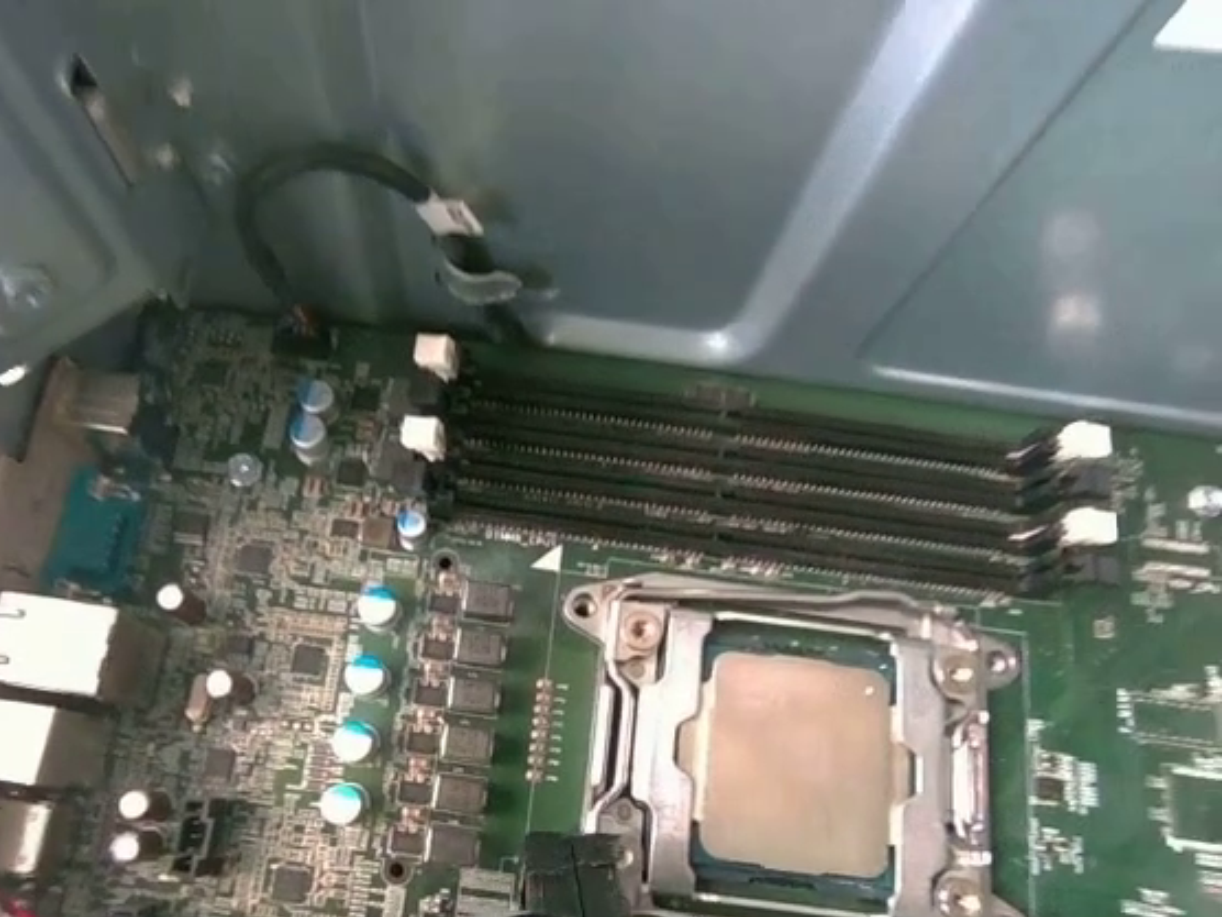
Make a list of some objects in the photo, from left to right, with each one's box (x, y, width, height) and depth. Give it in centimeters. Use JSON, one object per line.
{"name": "black cable", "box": [235, 145, 292, 196], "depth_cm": 18.9}
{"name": "blue-white cylindrical capacitor", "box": [288, 411, 42, 55], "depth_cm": 19.7}
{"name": "blue-white cylindrical capacitor", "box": [297, 378, 41, 44], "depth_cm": 19.9}
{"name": "blue-white cylindrical capacitor", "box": [319, 783, 50, 44], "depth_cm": 17.4}
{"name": "blue-white cylindrical capacitor", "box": [330, 719, 50, 46], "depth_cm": 17.8}
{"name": "blue-white cylindrical capacitor", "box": [343, 653, 46, 44], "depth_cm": 18.1}
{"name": "blue-white cylindrical capacitor", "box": [356, 585, 44, 46], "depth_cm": 18.5}
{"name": "blue-white cylindrical capacitor", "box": [396, 508, 33, 44], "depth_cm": 19.1}
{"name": "black RAM slot", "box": [437, 493, 605, 101], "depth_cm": 20.0}
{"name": "black RAM slot", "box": [453, 420, 562, 90], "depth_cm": 20.2}
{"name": "black RAM slot", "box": [455, 455, 578, 93], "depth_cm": 20.2}
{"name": "black RAM slot", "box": [455, 440, 657, 83], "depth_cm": 19.0}
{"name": "black RAM slot", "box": [470, 372, 581, 103], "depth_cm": 20.6}

